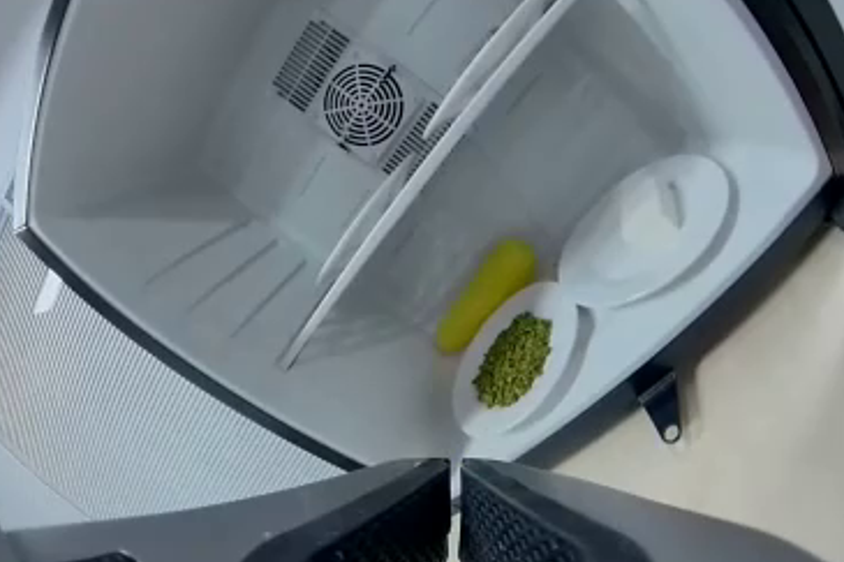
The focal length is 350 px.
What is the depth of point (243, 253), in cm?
32.0
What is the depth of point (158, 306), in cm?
21.5
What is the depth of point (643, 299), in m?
0.223
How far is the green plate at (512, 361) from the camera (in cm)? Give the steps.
Physical span ≈ 14.8 cm
Edge pixels: (463, 429), (566, 292)
Apparent span = √((566 − 463)² + (429 − 292)²) = 171 px
Distance from the camera = focal length × physical span ÷ apparent span = 350 × 14.8 ÷ 171 = 30.3 cm
